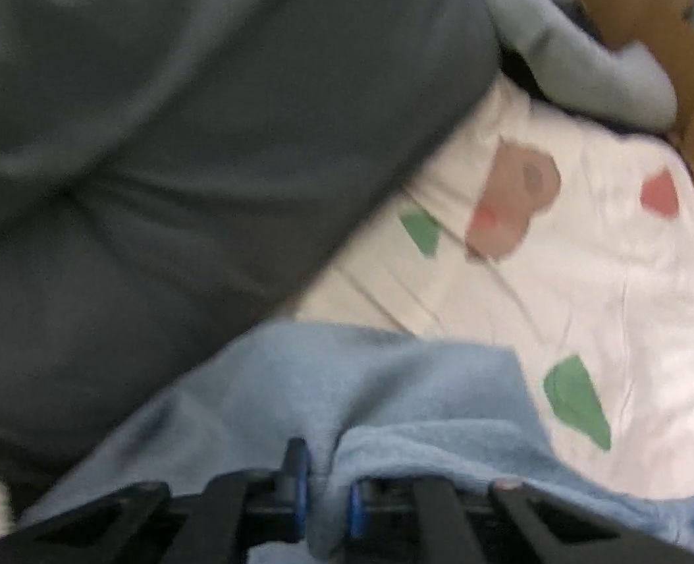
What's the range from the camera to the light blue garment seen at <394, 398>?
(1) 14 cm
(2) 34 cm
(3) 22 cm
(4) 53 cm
(1) 14 cm
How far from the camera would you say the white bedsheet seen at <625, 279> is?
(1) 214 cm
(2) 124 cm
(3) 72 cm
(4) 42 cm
(4) 42 cm
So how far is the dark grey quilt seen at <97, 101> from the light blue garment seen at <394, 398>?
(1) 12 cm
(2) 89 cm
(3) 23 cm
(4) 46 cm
(3) 23 cm
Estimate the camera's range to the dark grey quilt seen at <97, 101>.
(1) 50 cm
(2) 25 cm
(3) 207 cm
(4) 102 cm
(2) 25 cm
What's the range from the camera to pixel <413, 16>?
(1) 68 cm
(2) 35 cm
(2) 35 cm
